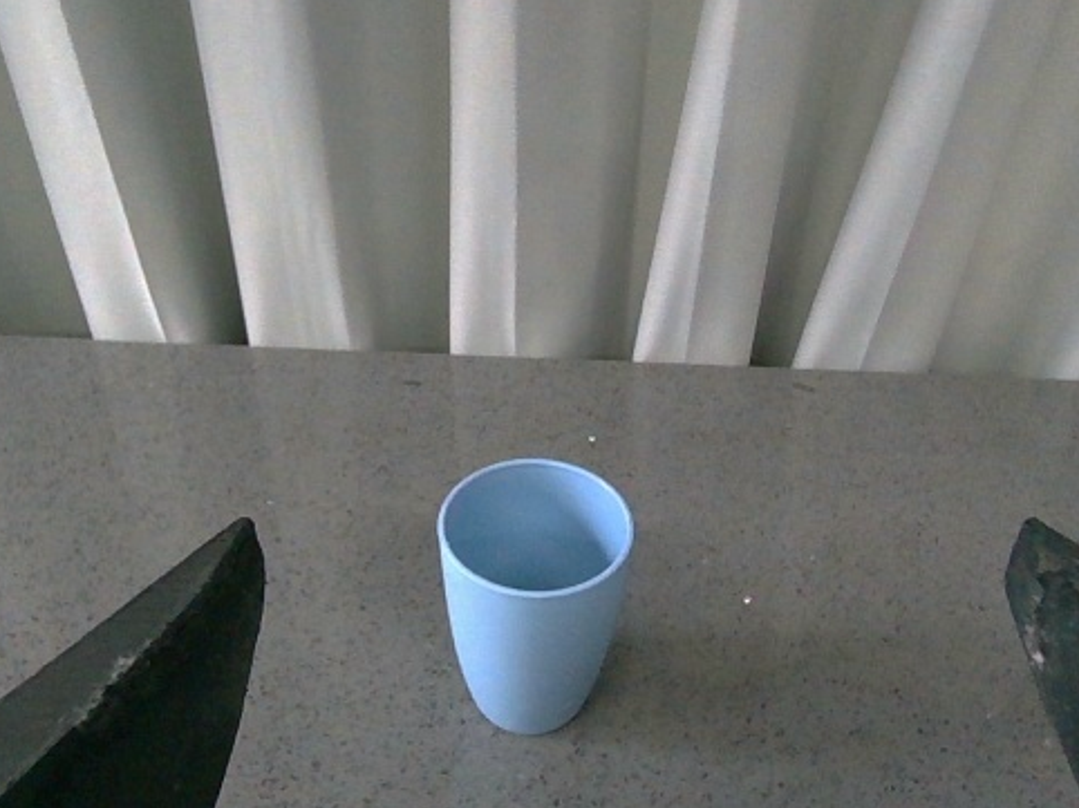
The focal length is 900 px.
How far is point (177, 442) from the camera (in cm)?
56.2
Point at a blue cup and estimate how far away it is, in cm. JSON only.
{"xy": [536, 531], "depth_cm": 40.1}
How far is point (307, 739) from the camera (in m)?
0.39
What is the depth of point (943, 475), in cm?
55.5
